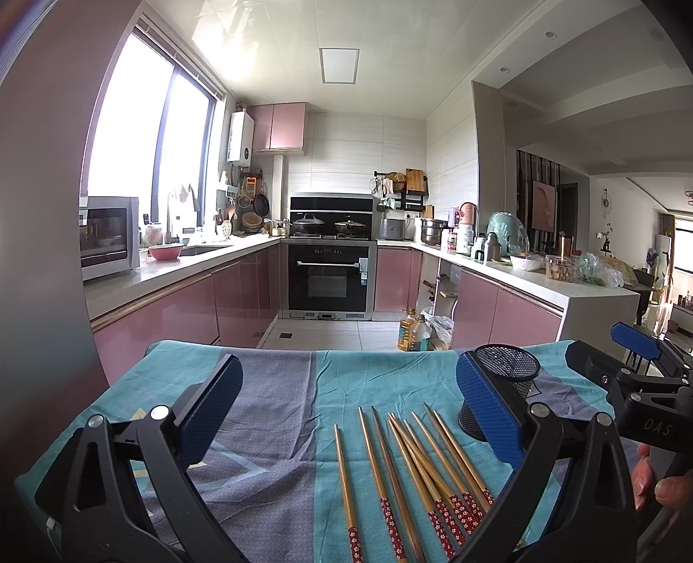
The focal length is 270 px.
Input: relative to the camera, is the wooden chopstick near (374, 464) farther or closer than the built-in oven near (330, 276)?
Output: Closer.
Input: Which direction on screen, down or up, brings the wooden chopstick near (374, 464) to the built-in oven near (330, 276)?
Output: Up.
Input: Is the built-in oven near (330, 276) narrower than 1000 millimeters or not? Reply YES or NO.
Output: YES.
